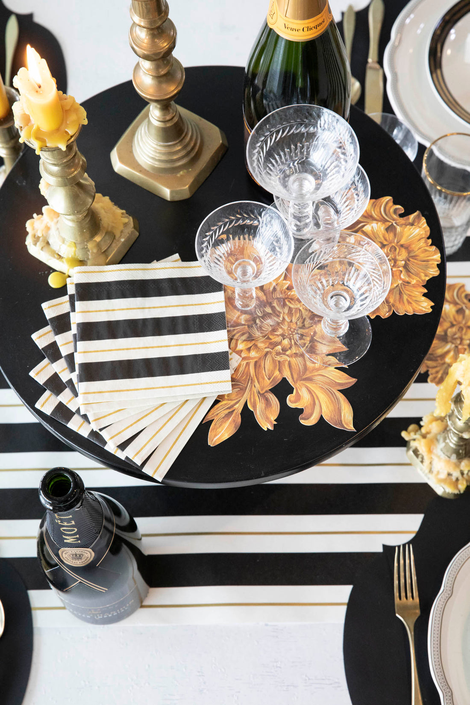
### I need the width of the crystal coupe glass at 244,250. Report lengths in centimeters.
8.2 centimeters

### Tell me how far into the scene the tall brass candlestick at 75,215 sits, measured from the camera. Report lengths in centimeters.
79.4 centimeters

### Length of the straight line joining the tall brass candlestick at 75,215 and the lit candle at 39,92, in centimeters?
12.5 centimeters

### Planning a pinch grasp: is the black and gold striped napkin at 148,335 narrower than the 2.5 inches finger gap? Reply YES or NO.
NO

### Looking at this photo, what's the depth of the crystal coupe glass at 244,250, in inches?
32.5 inches

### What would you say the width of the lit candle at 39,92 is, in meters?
0.026 meters

